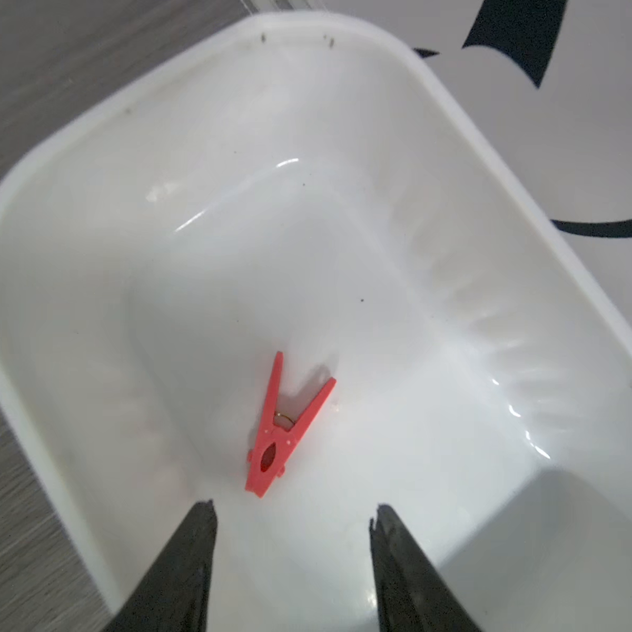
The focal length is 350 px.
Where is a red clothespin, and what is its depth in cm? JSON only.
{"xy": [278, 440], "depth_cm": 15.3}
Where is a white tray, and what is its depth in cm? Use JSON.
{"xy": [282, 200], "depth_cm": 16.7}
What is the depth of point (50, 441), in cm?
10.3
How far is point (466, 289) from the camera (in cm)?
15.0
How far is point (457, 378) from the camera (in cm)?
16.5
